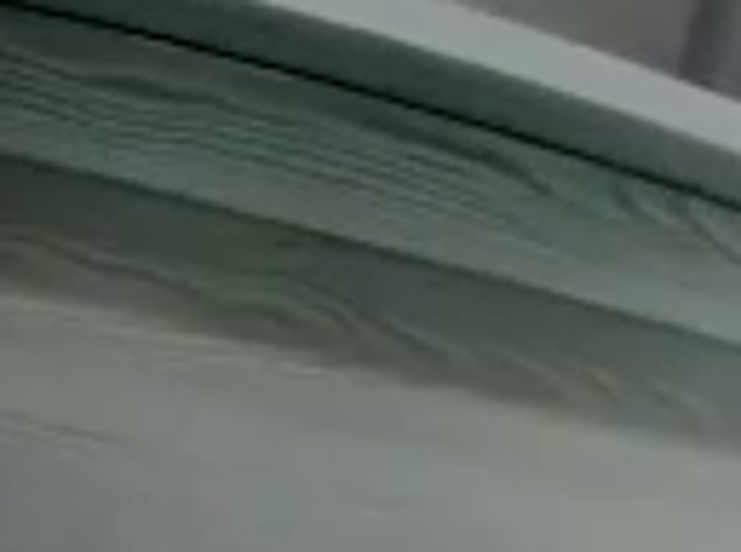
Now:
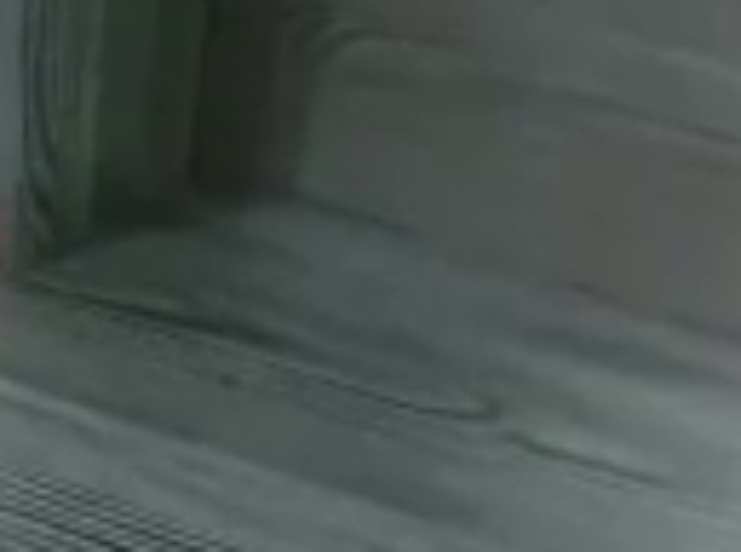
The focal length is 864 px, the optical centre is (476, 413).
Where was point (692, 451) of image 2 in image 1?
out of view
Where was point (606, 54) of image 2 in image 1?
out of view
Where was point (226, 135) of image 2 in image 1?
out of view
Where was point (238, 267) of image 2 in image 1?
out of view
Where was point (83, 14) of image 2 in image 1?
out of view
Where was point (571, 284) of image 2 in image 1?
out of view
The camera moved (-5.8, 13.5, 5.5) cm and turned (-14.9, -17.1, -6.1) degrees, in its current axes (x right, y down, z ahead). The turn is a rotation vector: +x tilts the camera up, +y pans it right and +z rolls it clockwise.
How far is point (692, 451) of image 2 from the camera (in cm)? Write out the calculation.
Same point in image 1: out of view, so can't triangulate
Depth ≈ 28.6 cm
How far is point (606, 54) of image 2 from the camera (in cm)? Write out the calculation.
Same point in image 1: out of view, so can't triangulate
Depth ≈ 33.1 cm
